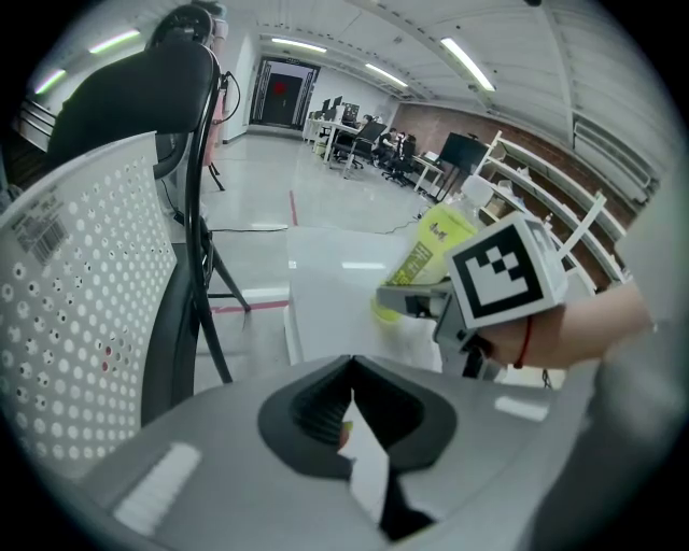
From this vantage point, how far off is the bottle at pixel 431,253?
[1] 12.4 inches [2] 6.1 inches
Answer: 2
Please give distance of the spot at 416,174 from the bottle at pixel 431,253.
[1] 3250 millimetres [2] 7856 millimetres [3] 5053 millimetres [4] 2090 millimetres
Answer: 3
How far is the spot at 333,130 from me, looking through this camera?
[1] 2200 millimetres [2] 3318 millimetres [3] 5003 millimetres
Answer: 1
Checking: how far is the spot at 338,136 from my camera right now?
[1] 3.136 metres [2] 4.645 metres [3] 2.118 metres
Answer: 3
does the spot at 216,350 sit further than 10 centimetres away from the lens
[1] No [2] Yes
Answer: 2
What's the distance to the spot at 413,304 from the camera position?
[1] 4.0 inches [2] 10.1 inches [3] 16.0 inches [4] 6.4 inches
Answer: 4
